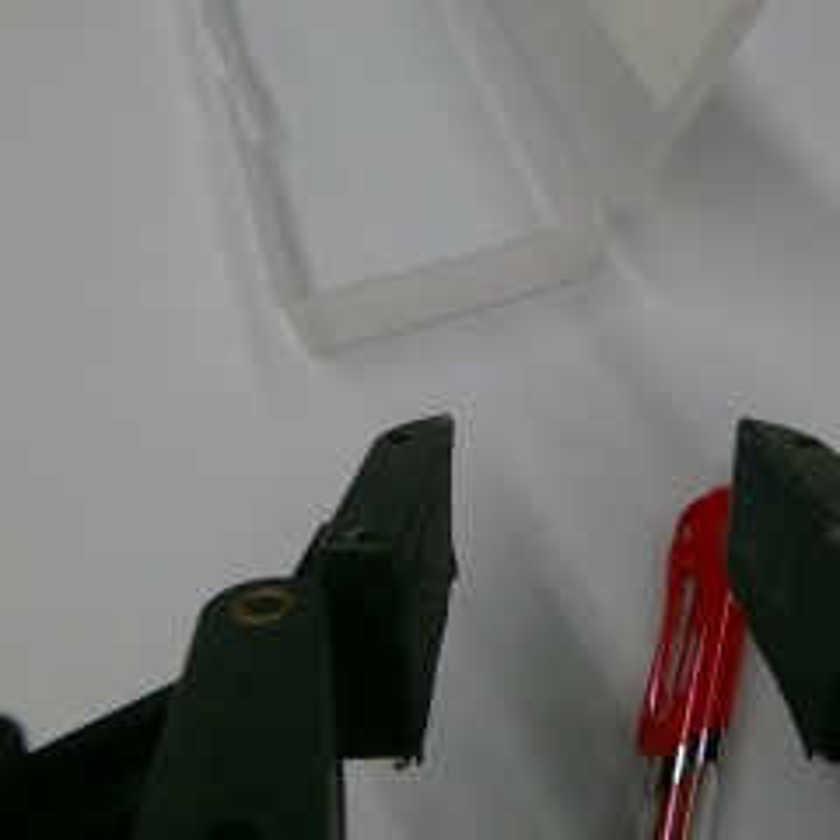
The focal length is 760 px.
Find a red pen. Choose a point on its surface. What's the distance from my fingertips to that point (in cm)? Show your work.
Where the fingertips would meet: at (576, 464), depth ≈ 11.2 cm
Red pen: at (687, 652), depth ≈ 13.3 cm
Forward = object depth − fingertip depth = 13.3 − 11.2 = 2.1 cm
Right of the fingertips ≈ 2.1 cm
Down from the fingertips ≈ 3.4 cm
Total distance = √(forward² + right² + down²) = √(2.1² + 2.1² + 3.4²) = 4.5 cm
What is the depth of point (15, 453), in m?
0.159
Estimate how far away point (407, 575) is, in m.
0.076
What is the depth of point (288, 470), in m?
0.157
